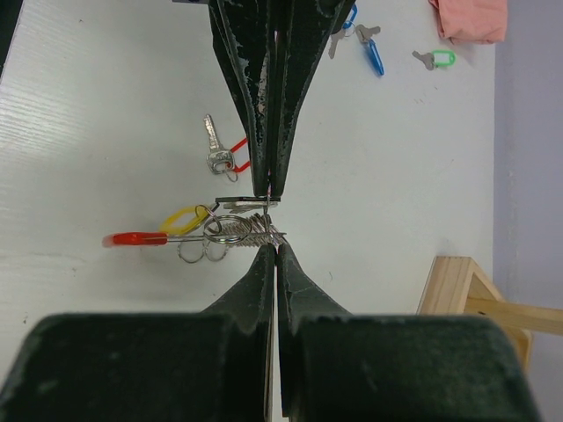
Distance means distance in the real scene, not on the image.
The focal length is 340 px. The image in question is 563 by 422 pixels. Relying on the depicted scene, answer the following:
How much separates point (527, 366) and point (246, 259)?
0.512 m

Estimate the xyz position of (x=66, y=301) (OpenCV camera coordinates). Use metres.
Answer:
(-0.144, 0.060, 0.228)

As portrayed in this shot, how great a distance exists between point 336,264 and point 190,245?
168 millimetres

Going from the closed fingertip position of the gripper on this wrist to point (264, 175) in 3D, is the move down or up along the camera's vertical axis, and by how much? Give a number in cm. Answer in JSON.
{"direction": "up", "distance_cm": 3.2}

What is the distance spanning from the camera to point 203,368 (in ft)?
0.102

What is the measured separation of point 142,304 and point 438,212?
1.394 feet

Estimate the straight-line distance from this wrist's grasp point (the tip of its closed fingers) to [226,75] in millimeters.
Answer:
82

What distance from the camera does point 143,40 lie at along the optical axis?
27.1 centimetres

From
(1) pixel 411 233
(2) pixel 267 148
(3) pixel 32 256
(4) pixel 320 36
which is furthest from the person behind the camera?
(1) pixel 411 233

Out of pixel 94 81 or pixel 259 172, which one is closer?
pixel 259 172

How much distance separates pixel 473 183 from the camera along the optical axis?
577mm

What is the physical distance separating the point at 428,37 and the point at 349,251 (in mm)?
374

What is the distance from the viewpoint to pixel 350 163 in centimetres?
40.2

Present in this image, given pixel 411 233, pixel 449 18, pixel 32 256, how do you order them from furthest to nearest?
pixel 449 18
pixel 411 233
pixel 32 256

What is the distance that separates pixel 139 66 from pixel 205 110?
60 mm

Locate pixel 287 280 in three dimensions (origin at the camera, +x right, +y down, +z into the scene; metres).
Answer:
(0.002, 0.020, 0.102)

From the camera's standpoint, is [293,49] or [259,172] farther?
[259,172]

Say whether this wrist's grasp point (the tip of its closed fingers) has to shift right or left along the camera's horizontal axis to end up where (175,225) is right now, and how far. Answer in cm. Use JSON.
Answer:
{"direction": "left", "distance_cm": 8.3}

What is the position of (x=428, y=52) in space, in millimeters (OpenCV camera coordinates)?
(226, -245, 522)

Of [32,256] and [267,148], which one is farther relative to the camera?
[32,256]

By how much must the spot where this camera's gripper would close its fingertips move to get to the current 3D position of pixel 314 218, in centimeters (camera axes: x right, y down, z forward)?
(3.7, -1.0, 21.3)

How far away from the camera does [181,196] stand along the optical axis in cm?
28.0

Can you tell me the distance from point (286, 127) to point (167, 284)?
18.8 cm

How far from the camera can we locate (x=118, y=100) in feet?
0.842

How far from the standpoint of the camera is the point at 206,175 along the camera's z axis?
294 millimetres

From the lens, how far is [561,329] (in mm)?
427

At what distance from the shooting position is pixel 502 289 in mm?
598
